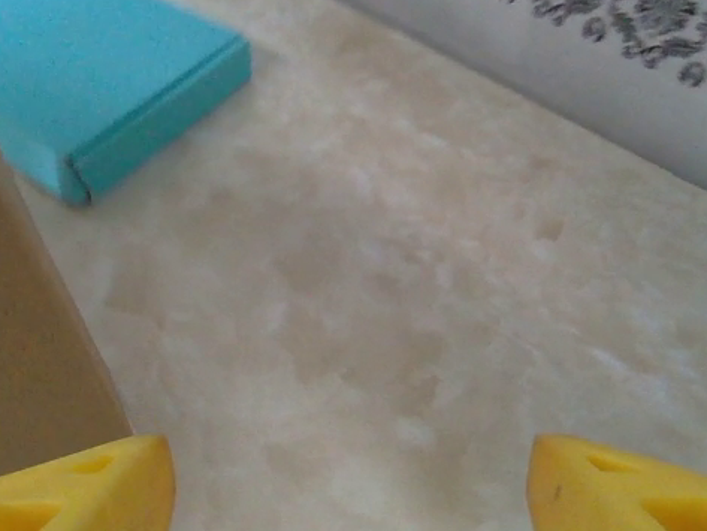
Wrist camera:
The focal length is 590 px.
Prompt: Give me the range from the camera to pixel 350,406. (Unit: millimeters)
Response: Approximately 247 millimeters.

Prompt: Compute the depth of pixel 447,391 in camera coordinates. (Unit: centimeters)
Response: About 25.1 centimeters from the camera.

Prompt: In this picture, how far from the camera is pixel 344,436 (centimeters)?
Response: Around 23.9 centimeters.

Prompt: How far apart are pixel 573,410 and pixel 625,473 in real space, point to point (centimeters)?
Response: Approximately 18.2 centimeters.

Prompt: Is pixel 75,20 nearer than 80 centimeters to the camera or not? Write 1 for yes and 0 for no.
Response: 1

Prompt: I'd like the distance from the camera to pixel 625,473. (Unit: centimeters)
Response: The camera is 7.8 centimeters from pixel 625,473.

